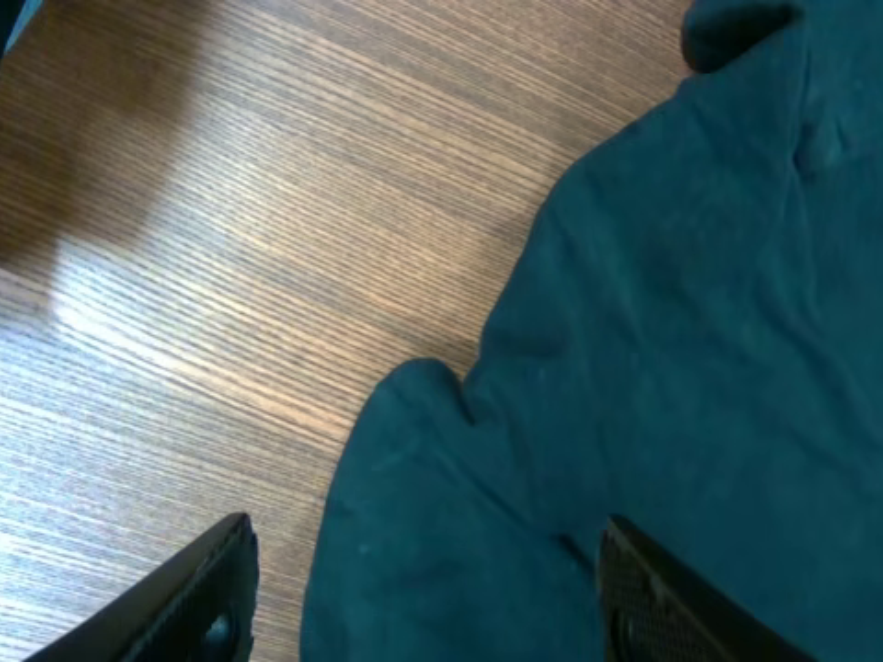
The approach depth from the fingertips to the cloth at [738, 385] is about 14.8 centimetres.
The horizontal offset in the image from the tool tip to the cloth at [738, 385] is 13.2 centimetres to the right.
